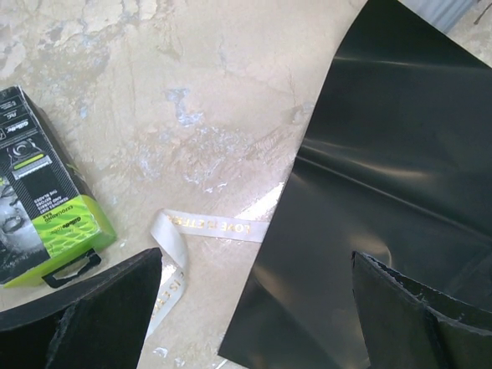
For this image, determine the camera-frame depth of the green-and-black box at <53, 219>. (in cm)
31.0
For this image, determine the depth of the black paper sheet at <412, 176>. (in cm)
43.6
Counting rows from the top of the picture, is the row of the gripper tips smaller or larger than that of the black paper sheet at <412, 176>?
larger
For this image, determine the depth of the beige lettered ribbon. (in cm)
35.9
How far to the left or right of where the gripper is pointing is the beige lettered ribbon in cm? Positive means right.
-10.2
